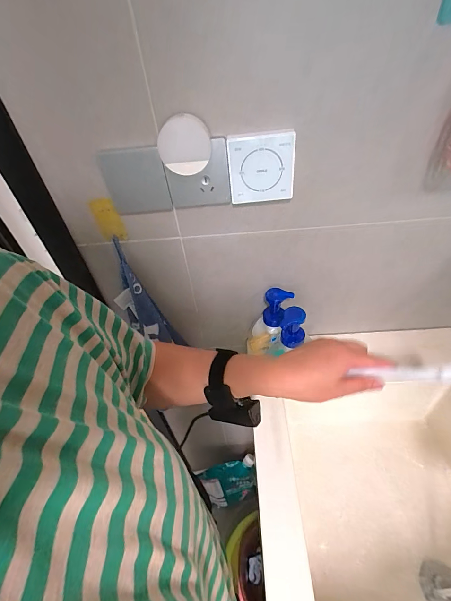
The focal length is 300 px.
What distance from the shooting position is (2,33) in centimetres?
31.1

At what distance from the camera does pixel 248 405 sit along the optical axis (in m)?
0.40

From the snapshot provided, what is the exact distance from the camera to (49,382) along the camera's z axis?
0.674 feet

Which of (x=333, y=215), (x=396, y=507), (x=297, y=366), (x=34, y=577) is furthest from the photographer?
(x=396, y=507)

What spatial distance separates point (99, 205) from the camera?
1.463 ft

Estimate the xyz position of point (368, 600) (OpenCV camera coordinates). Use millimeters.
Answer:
(219, 460, 454)

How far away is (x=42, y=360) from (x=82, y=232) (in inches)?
12.99

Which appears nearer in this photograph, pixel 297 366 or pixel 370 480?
pixel 297 366

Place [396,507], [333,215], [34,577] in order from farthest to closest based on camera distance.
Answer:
[396,507], [333,215], [34,577]

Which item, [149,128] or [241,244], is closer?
[149,128]

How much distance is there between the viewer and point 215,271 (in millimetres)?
540

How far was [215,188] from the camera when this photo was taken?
0.42m

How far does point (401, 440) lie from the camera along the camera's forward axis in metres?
0.62

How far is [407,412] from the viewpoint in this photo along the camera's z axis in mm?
651

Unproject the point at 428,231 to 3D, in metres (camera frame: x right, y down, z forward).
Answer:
(0.338, -0.115, 0.493)

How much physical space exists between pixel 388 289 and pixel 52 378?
57.9cm

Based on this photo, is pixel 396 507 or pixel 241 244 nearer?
pixel 241 244

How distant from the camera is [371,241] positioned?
0.50m

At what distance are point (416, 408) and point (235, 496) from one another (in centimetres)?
82.7

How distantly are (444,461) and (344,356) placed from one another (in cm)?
43.0

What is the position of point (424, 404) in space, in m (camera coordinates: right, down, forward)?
(0.443, 0.231, 0.658)

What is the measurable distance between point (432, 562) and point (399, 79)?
0.73 meters

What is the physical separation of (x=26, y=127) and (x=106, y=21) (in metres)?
0.16
